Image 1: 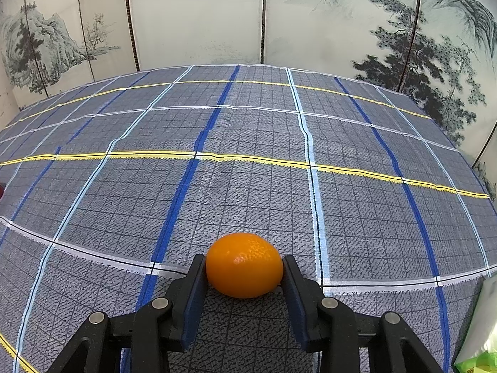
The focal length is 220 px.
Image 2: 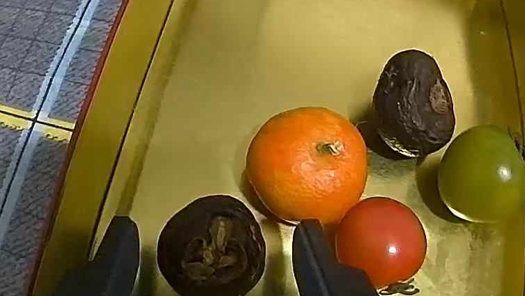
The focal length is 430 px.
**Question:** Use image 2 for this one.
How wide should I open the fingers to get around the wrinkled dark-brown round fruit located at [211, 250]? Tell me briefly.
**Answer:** About 34 mm.

